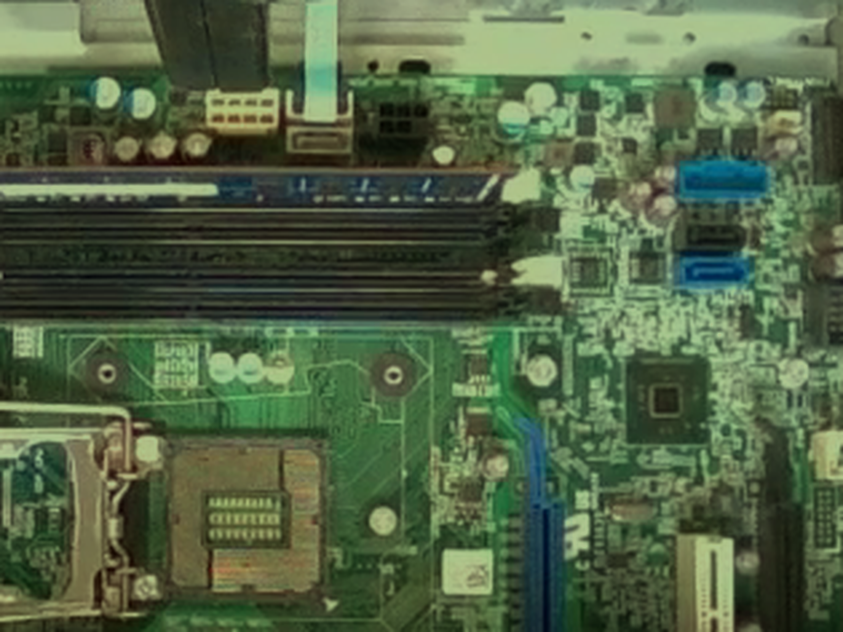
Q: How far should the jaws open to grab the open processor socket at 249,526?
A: 1.6 in
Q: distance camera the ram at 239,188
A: 10.3 in
